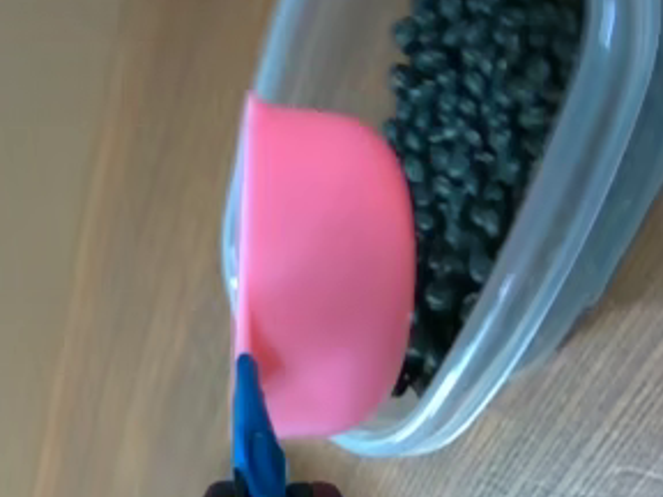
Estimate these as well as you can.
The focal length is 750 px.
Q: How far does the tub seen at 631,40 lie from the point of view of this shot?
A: 5.9 in
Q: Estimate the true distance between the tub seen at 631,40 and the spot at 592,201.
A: 1.3 in
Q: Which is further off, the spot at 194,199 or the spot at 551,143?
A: The spot at 194,199
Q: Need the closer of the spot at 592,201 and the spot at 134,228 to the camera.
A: The spot at 592,201
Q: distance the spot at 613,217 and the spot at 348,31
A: 3.9 in
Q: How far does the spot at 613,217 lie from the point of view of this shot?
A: 8.1 in
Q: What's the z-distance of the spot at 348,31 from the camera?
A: 9.4 in
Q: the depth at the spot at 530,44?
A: 8.4 in
